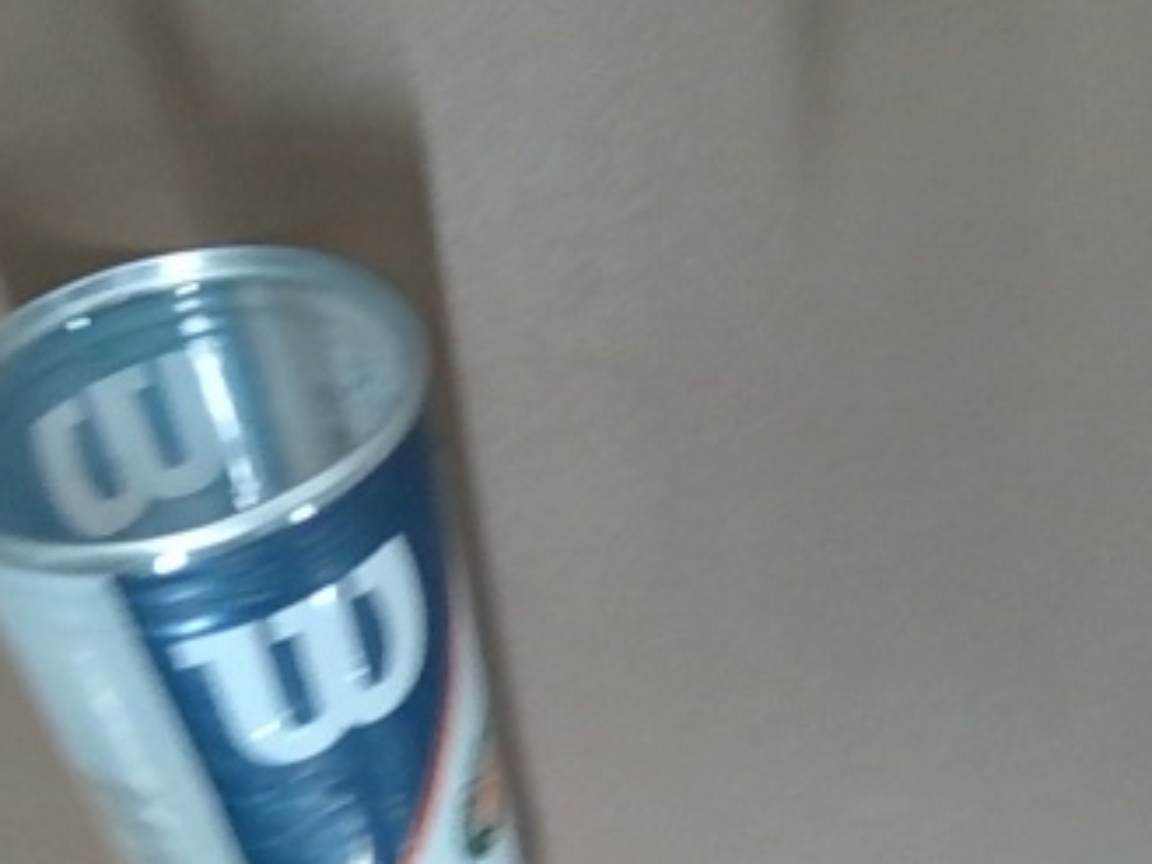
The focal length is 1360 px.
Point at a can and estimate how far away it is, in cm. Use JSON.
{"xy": [173, 466], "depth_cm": 24.4}
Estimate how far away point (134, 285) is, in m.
0.221
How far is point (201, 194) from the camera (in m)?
0.221
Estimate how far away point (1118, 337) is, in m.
0.251
